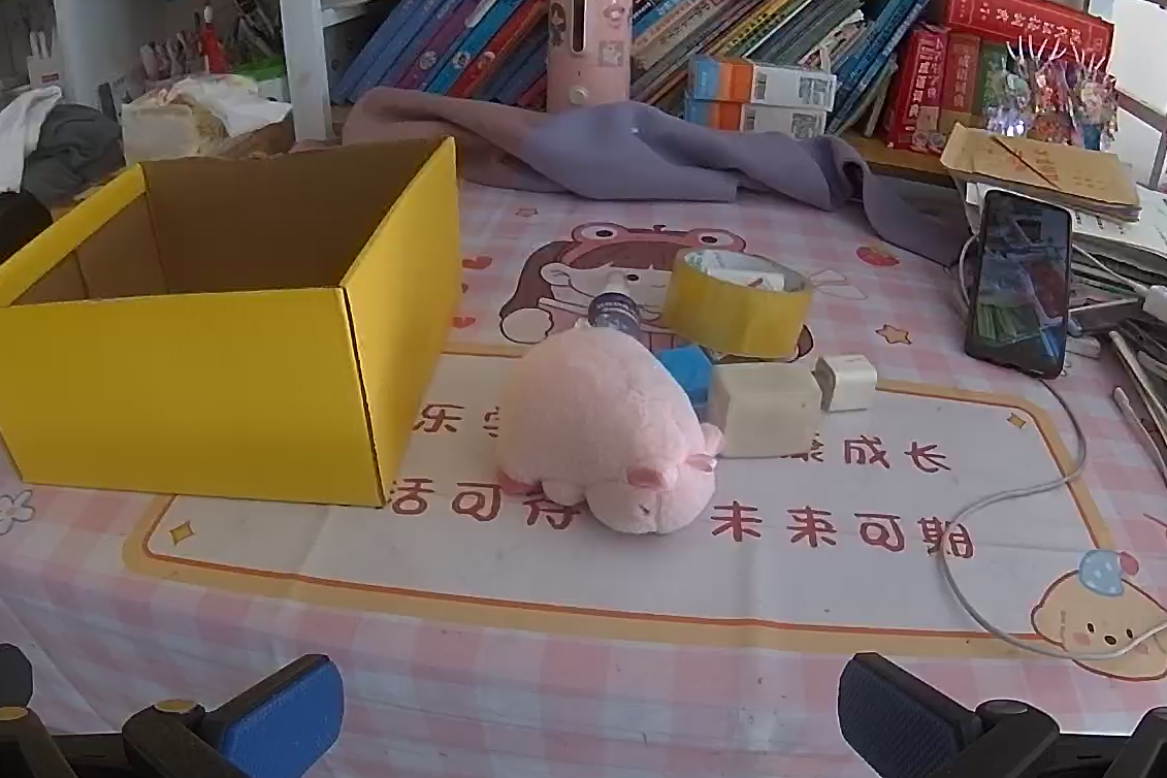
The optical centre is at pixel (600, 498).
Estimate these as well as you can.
Give the 3D coordinates of the yellow tape roll relative to the camera origin, in centimeters, with the axis convention x forward, y left, z up.
Answer: (43.3, -8.8, 10.1)
Along the camera axes (x forward, y left, z up), how far is the pink plush pig from the camera in each direction? Give signed values in centimeters.
Answer: (32.1, -0.8, 1.7)
in camera coordinates (x forward, y left, z up), what is the position of the phone? use centimeters.
Answer: (48.9, -32.0, 14.0)
